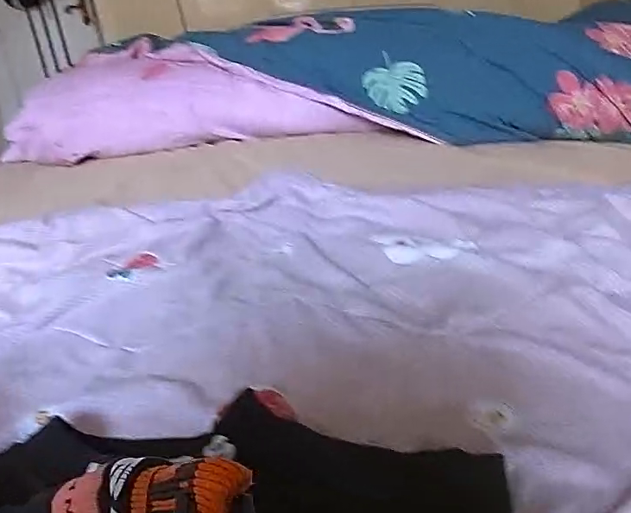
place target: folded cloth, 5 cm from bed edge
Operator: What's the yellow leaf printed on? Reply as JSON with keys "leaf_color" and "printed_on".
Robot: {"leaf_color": "pale green, not yellow", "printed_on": "dark blue-green fabric"}
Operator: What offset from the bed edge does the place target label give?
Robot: The label gives 5 cm from the bed edge.
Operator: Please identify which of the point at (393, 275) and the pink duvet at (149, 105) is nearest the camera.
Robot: the point at (393, 275)
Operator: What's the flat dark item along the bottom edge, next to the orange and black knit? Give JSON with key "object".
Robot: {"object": "black cloth, possibly a garment"}
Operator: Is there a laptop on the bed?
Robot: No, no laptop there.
